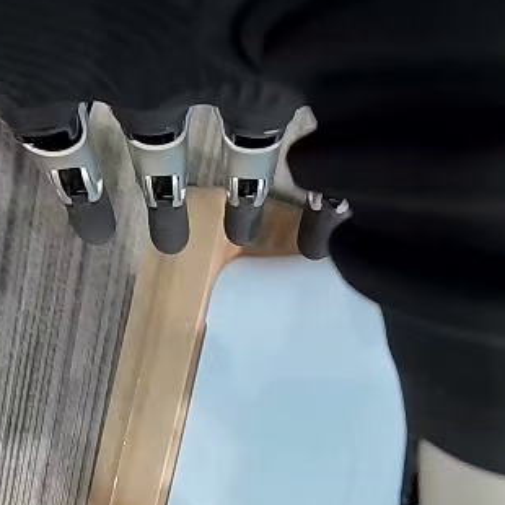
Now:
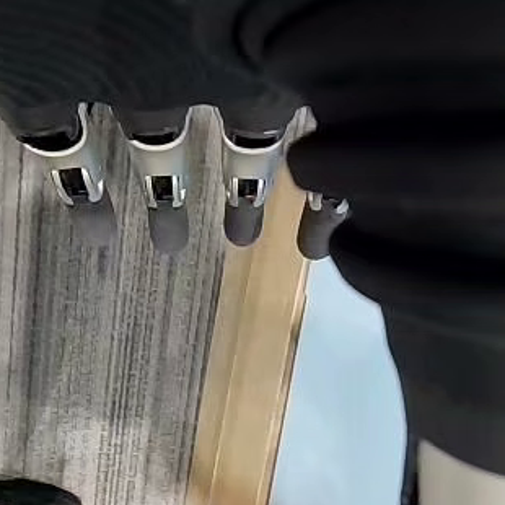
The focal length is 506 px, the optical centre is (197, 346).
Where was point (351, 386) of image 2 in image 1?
[237, 416]
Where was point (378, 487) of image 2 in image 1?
out of view
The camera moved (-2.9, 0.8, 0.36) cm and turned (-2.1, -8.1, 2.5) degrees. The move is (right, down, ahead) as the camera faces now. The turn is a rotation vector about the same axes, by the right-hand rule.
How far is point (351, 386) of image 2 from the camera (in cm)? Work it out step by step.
Same point in image 1: (237, 416)
Lens distortion: small
With the camera's turn undone = (237, 416) rotated by (2.1, 8.1, -2.5) degrees = (313, 395)
Shift in x = 313 − 351 = -38 px
Pixels from centre = 313 − 197 = 116 px
Depth = (focal length × move right − pixels from centre × move ahead) / shift = (506 × (-2.9) − 116 × 0.36) / (-38) = (-1467.4 − 41.76) / (-38) = -1509.16 / (-38) = 39.7 cm
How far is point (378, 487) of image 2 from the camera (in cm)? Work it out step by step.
Same point in image 1: out of view, so can't triangulate
Depth by eye ≈ 36.7 cm
